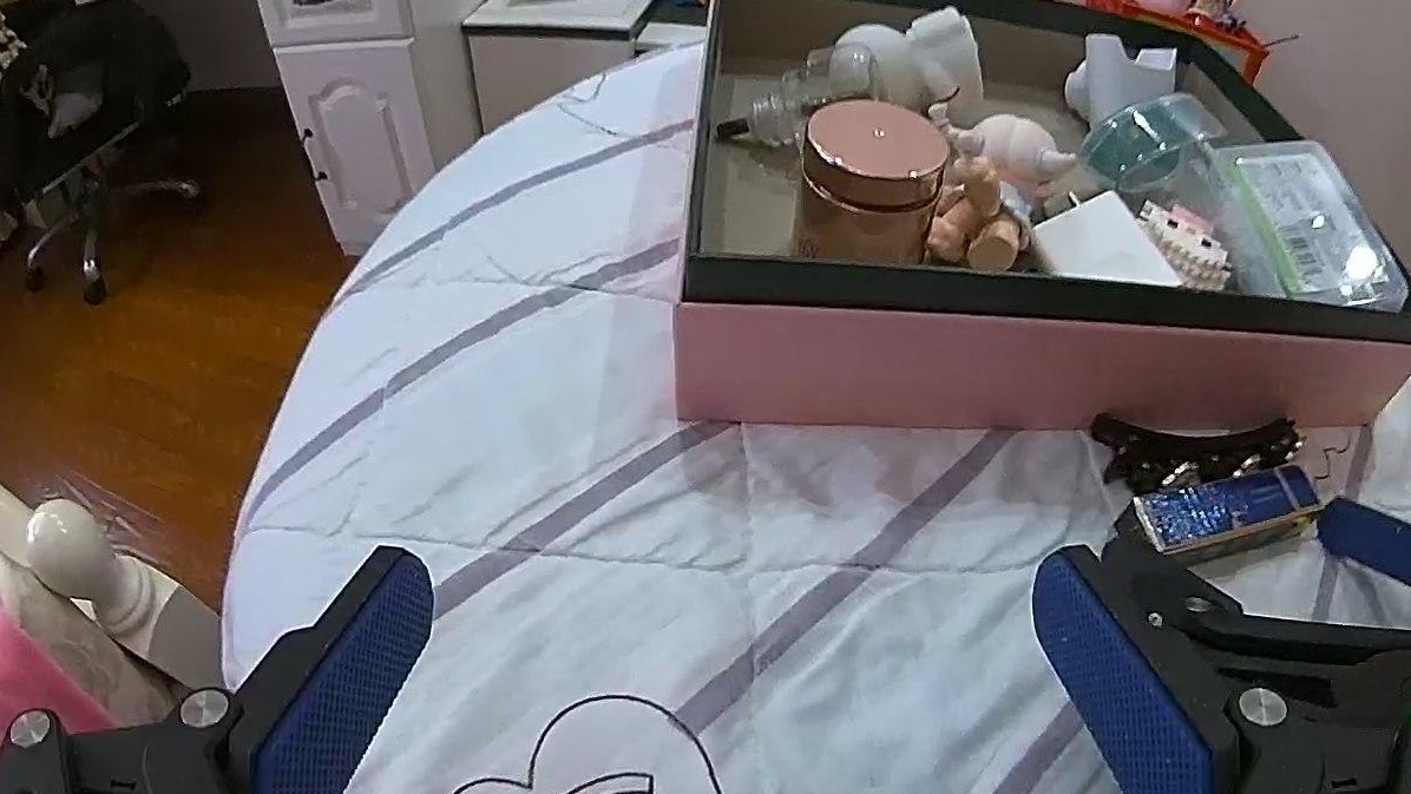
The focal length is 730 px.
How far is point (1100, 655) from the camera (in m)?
0.08
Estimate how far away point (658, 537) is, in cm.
17.8
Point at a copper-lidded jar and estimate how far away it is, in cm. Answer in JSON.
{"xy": [871, 159], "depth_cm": 20.5}
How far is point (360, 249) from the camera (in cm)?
129.0
